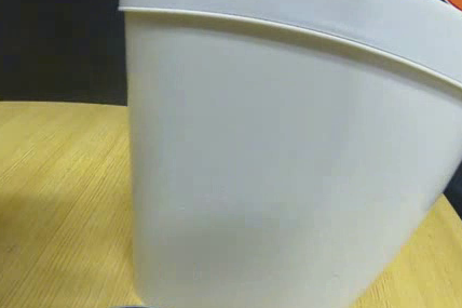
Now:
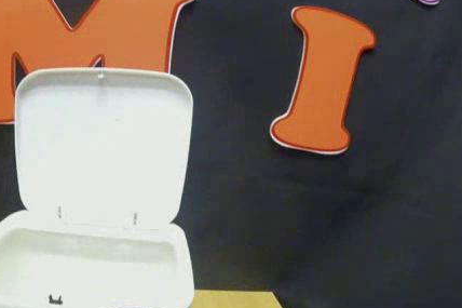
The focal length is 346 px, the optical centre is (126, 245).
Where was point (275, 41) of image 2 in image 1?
out of view
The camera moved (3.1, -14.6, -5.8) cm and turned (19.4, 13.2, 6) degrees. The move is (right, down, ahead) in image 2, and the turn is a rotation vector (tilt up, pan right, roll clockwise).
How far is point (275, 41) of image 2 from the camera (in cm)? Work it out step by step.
Same point in image 1: out of view, so can't triangulate
Depth ≈ 38.5 cm
